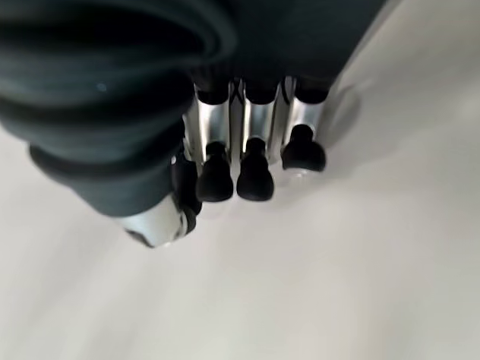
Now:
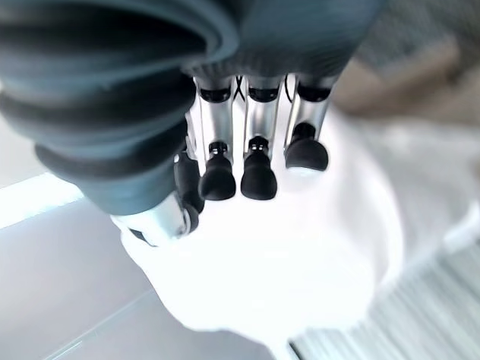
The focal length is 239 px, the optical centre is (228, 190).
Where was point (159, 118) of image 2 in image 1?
on the gripper
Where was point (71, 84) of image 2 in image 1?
on the gripper
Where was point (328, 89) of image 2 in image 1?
on the gripper
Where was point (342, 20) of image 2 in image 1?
on the gripper
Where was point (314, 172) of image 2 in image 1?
moved
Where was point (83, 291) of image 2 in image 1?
out of view
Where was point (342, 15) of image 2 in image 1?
on the gripper
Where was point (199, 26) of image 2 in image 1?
on the gripper
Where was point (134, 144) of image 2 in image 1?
on the gripper
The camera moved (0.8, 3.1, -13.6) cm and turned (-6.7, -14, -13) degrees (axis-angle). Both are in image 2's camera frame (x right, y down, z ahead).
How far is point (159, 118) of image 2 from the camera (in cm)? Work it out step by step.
Match in image 1: it moves with the camera, so can't triangulate
Depth ≈ 6.1 cm
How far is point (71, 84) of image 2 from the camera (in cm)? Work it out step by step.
Match in image 1: it moves with the camera, so can't triangulate
Depth ≈ 4.8 cm
